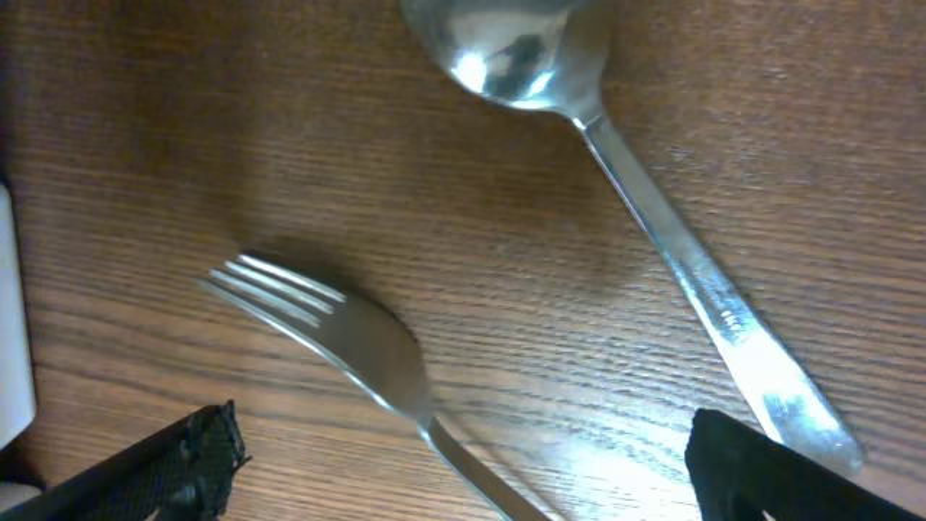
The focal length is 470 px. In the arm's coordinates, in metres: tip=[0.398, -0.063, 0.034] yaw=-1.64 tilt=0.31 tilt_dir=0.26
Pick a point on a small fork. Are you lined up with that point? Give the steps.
Small fork: pixel (336, 323)
Where the gripper would land: (474, 359)
Error right in the picture ≈ -0.037 m
Error up in the picture ≈ 0.012 m
Picture right, in the arm's axes = (cos(yaw), sin(yaw)) = (cos(-1.64), sin(-1.64)) = (-0.069, -0.998)
Picture up, in the arm's axes = (-sin(yaw), cos(yaw)) = (0.998, -0.069)
Move = error right * picture right + error up * picture up = -0.037 * (-0.069, -0.998) + 0.012 * (0.998, -0.069) = (0.015, 0.036) m
Goal = tip + move = (0.398, -0.063) + (0.015, 0.036) = (0.413, -0.027) m
Distance to move = sqrt(0.015^2 + 0.036^2) = 0.039 m
Lined up (within 0.02 m)? 0.039 >= 0.02, so no
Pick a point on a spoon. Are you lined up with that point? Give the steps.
Spoon: pixel (518, 49)
Where the gripper would land: (474, 359)
Error right in the picture ≈ 0.011 m
Error up in the picture ≈ 0.083 m
Picture right, in the arm's axes = (cos(yaw), sin(yaw)) = (cos(-1.64), sin(-1.64)) = (-0.069, -0.998)
Picture up, in the arm's axes = (-sin(yaw), cos(yaw)) = (0.998, -0.069)
Move = error right * picture right + error up * picture up = 0.011 * (-0.069, -0.998) + 0.083 * (0.998, -0.069) = (0.082, -0.017) m
Goal = tip + move = (0.398, -0.063) + (0.082, -0.017) = (0.480, -0.080) m
Distance to move = sqrt(0.082^2 + (-0.017)^2) = 0.084 m
Lined up (within 0.02 m)? 0.084 >= 0.02, so no
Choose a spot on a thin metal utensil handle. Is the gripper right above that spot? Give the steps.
Thin metal utensil handle: pixel (799, 418)
Where the gripper would land: (474, 359)
Error right in the picture ≈ 0.091 m
Error up in the picture ≈ -0.013 m
Picture right, in the arm's axes = (cos(yaw), sin(yaw)) = (cos(-1.64), sin(-1.64)) = (-0.069, -0.998)
Picture up, in the arm's axes = (-sin(yaw), cos(yaw)) = (0.998, -0.069)
Move = error right * picture right + error up * picture up = 0.091 * (-0.069, -0.998) + (-0.013) * (0.998, -0.069) = (-0.019, -0.090) m
Goal = tip + move = (0.398, -0.063) + (-0.019, -0.090) = (0.379, -0.153) m
Distance to move = sqrt((-0.019)^2 + (-0.090)^2) = 0.092 m
Lined up (within 0.02 m)? 0.092 >= 0.02, so no
